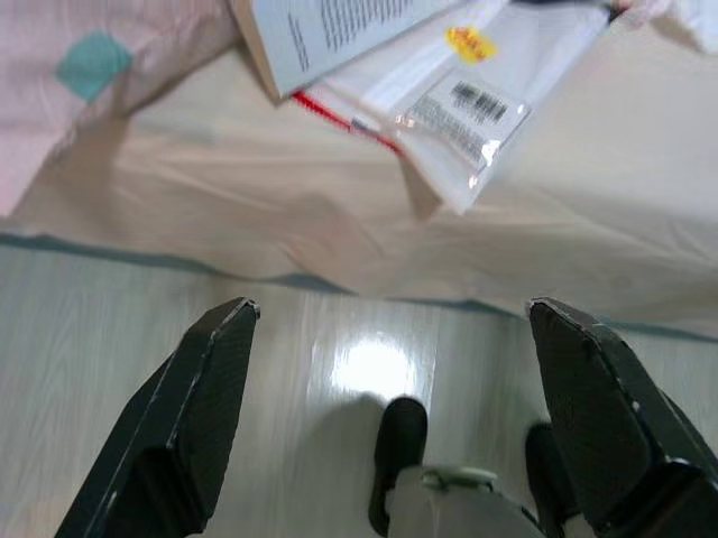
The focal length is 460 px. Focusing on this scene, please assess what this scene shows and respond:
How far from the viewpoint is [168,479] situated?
0.069 metres

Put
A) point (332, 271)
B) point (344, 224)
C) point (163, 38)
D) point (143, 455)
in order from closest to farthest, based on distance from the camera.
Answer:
point (143, 455) → point (163, 38) → point (344, 224) → point (332, 271)

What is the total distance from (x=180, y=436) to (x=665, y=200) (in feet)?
1.055

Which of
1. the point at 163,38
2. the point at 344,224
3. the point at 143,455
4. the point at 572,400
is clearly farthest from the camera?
the point at 344,224

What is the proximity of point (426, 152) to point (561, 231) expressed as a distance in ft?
0.377

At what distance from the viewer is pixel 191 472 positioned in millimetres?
71

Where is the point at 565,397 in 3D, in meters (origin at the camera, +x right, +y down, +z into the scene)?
(0.040, 0.026, 0.091)

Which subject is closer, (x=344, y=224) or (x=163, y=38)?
(x=163, y=38)

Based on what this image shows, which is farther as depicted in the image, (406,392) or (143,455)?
(406,392)

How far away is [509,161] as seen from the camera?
0.285 meters

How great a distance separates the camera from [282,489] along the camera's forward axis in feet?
2.123

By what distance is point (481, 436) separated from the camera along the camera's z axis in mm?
665

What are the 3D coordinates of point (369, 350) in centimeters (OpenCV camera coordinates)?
(1.1, 12.4, 68.5)

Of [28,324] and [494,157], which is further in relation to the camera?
[28,324]

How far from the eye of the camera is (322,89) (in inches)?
11.01

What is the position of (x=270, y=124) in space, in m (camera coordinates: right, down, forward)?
(-0.057, -0.089, 0.289)

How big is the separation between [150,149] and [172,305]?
16.95 inches

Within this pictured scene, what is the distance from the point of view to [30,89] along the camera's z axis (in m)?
0.204

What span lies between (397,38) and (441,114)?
0.050 m

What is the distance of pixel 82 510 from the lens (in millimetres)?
60

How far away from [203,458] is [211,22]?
241 mm

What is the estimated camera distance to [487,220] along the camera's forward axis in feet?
1.063

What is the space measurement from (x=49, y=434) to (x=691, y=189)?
81.3 cm
